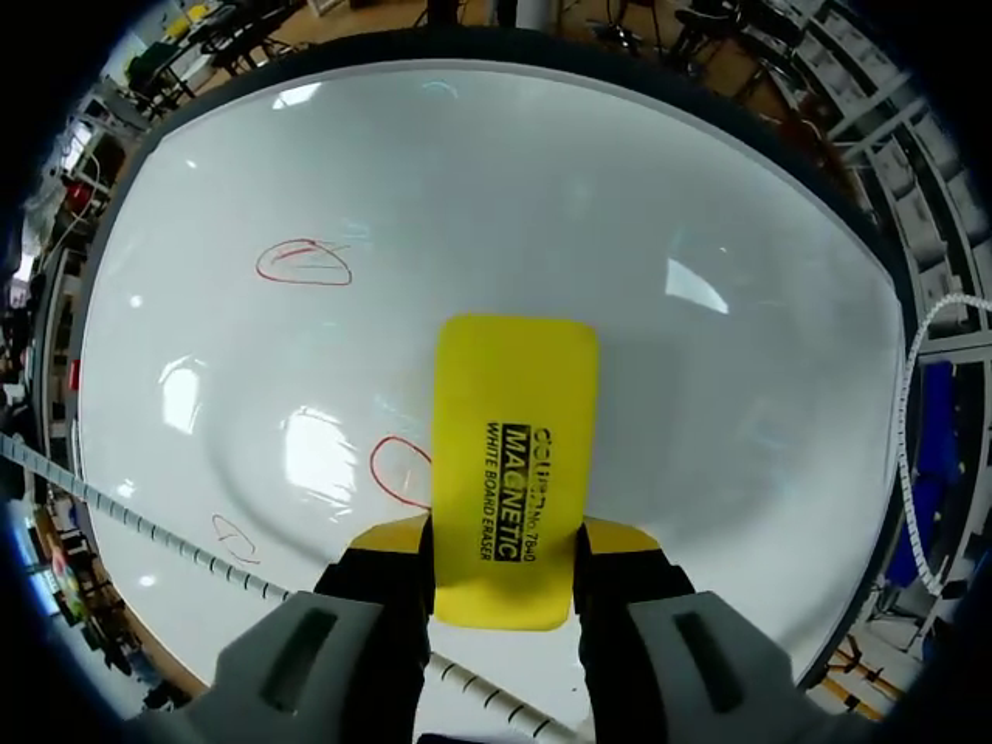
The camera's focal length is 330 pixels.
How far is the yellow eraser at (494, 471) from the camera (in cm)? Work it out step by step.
True size ≈ 4.3 cm
Opposite edges: (432, 468), (586, 477)
Apparent size = √((586 - 432)² + (477 - 468)²) = 154 px
Distance = focal length × true size / apparent size = 330 × 4.3 / 154 = 9.2 cm
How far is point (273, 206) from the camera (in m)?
0.125
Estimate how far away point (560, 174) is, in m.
0.127
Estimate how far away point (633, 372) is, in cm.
12.4
